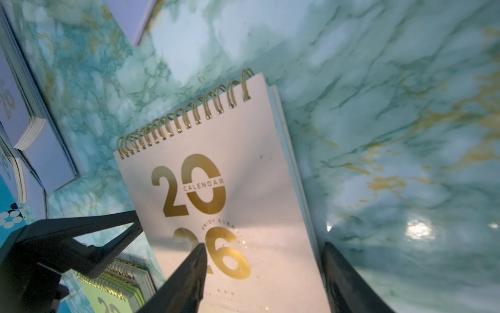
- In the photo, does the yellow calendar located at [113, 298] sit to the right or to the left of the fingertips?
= left
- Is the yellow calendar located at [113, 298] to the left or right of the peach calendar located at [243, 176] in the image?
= left
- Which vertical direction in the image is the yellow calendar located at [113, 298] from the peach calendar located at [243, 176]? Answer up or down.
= down
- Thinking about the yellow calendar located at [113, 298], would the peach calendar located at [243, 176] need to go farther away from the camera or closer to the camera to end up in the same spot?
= farther
